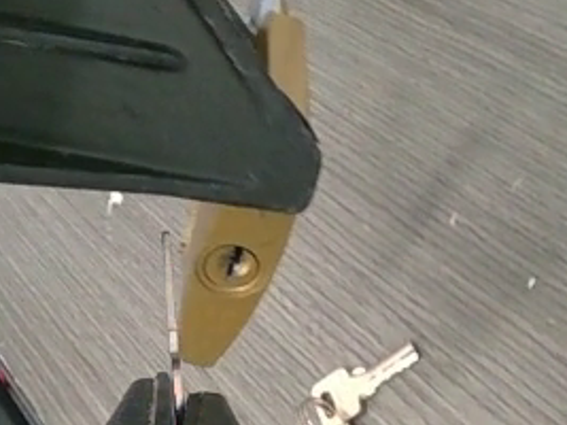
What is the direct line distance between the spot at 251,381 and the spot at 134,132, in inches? 7.3 inches
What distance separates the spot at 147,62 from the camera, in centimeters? 15.8 centimeters
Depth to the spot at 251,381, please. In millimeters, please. 332 millimeters
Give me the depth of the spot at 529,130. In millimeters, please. 297 millimeters
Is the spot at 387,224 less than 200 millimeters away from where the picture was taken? No
